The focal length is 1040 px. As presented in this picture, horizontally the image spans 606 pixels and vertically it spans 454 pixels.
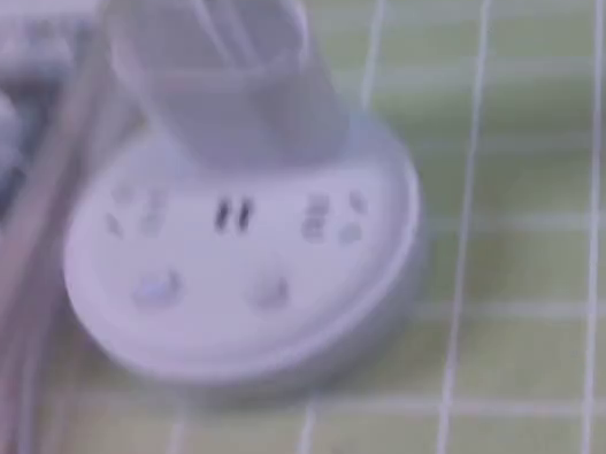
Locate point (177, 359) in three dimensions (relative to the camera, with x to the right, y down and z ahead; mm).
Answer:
(-42, 45, 359)

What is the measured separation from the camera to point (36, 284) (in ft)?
1.355

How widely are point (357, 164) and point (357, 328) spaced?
6.3 centimetres

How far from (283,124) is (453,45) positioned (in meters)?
0.113

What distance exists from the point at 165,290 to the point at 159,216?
0.116ft

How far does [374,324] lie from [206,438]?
72 millimetres

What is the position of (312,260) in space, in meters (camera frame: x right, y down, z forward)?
(0.003, 0.011, 0.361)

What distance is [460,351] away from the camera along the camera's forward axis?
14.07 inches

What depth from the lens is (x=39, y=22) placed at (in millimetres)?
468

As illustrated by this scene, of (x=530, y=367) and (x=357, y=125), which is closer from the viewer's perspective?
(x=530, y=367)

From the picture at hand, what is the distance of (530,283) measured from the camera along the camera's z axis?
36.5cm

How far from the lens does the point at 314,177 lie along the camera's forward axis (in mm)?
382

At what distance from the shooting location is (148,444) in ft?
1.226

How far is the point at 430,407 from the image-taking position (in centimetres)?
34.8

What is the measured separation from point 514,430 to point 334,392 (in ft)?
0.216

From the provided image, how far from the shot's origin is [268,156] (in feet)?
1.257

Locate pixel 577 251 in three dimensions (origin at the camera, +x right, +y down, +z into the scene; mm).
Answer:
(98, 8, 367)

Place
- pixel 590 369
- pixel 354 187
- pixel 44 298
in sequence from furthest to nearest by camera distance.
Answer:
pixel 44 298
pixel 354 187
pixel 590 369

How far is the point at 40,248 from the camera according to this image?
417mm

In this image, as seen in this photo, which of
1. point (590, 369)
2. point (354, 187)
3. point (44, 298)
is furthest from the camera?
point (44, 298)

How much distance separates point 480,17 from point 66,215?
19.1 centimetres

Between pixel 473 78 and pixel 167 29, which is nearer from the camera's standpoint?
pixel 167 29

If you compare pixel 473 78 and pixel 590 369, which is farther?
pixel 473 78
